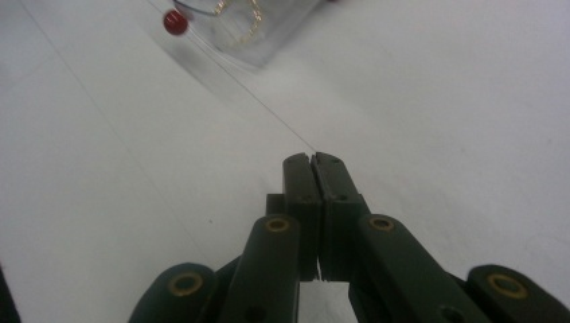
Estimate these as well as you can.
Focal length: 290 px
Prompt: Which sits in front relative to the camera, point (273, 80) or point (480, 241)?
Response: Point (480, 241).

Prompt: Point (93, 67): how much farther than point (533, 90)?
Response: 6.9 cm.

Prompt: Tell me how far into the scene point (243, 109) sits, measured from the camera.
Response: 20.5 cm.

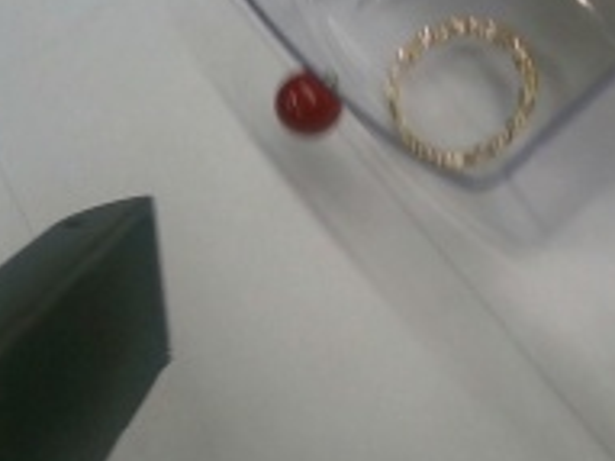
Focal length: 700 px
Prompt: Which sits in front relative to the camera, point (233, 265) or the red knob at (307, 104)?
Response: The red knob at (307, 104).

Prompt: Point (120, 59): how much farther than point (610, 243)?
Response: 6.9 cm.

Prompt: Tell me how far into the scene point (262, 259) sits, measured from the camera.
Response: 20.0 cm.

